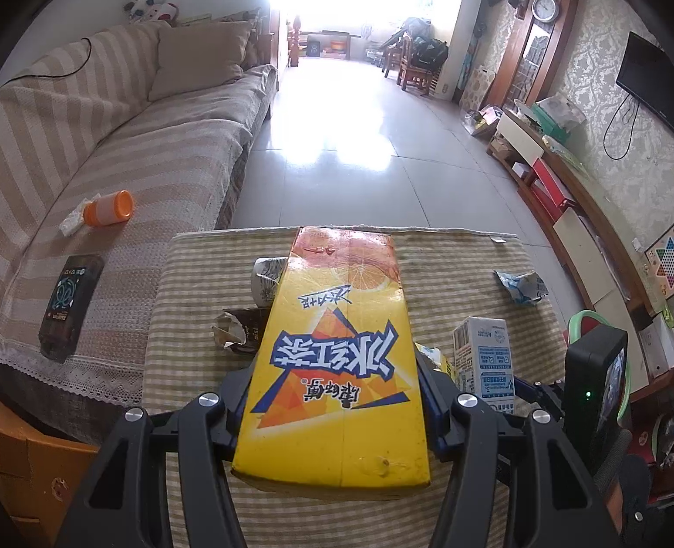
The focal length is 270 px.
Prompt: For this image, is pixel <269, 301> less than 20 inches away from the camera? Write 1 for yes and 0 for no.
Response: 1

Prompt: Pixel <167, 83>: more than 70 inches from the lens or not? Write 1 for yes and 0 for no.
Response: 0

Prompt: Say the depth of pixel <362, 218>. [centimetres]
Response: About 101.4 centimetres from the camera.

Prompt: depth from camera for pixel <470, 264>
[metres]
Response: Maybe 0.338 metres.

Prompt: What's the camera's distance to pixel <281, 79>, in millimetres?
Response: Roughly 2108 millimetres from the viewpoint.

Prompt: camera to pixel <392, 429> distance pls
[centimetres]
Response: The depth is 6.8 centimetres.

